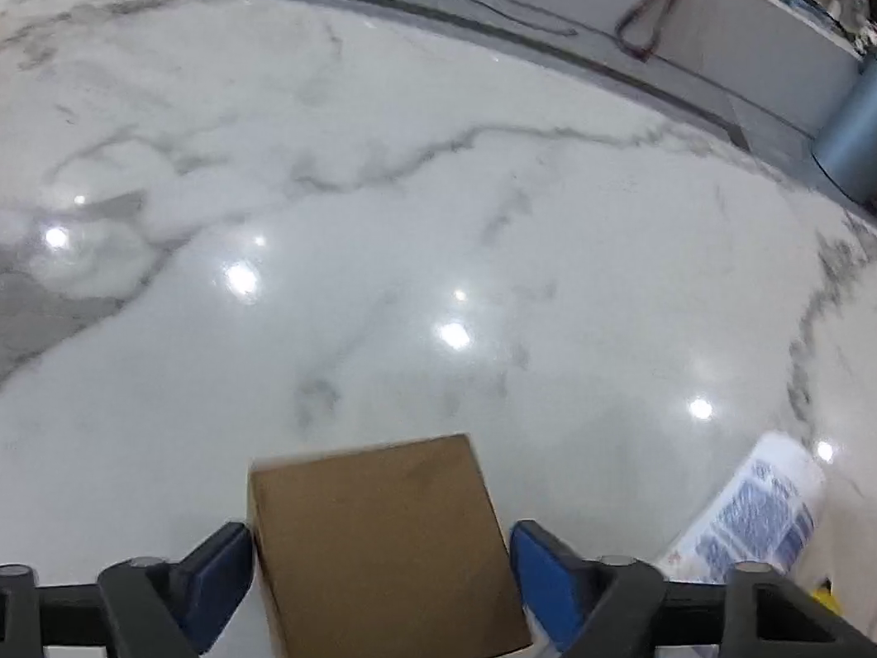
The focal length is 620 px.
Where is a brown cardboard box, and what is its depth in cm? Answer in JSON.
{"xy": [378, 539], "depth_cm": 13.0}
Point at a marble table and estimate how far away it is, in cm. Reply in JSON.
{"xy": [378, 208], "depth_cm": 25.4}
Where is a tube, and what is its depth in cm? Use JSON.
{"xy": [750, 514], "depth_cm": 18.7}
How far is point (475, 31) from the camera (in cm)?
114.6
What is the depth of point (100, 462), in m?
0.18
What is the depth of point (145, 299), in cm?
21.2
